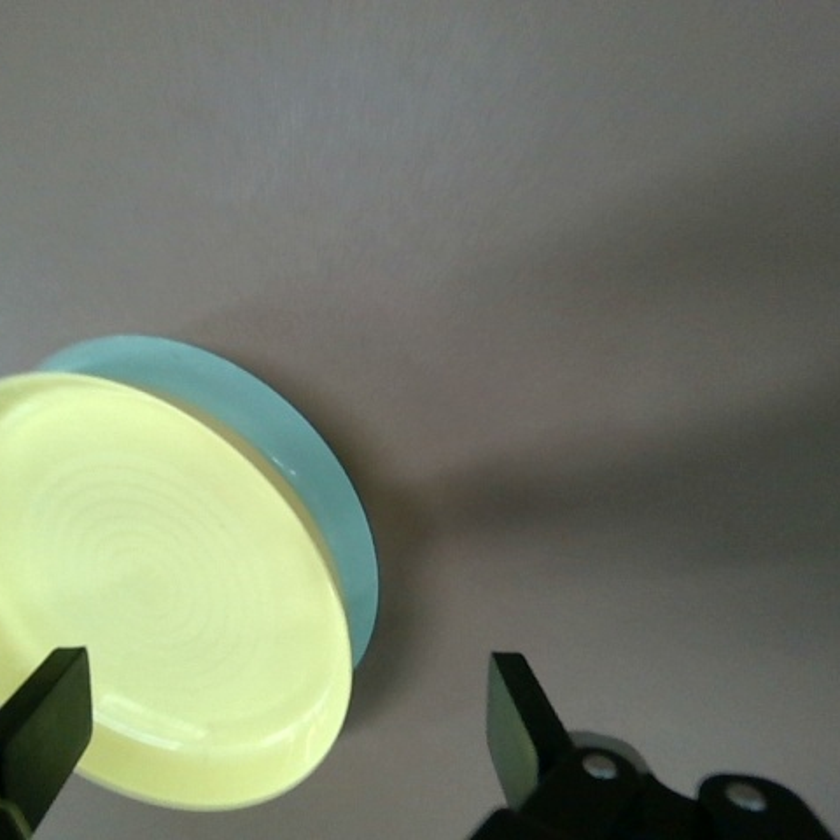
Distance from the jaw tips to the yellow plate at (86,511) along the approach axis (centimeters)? 10.7
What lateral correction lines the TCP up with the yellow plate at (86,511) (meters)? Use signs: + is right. -0.090
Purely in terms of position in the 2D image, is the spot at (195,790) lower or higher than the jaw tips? lower
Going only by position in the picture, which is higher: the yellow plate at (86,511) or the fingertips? the yellow plate at (86,511)
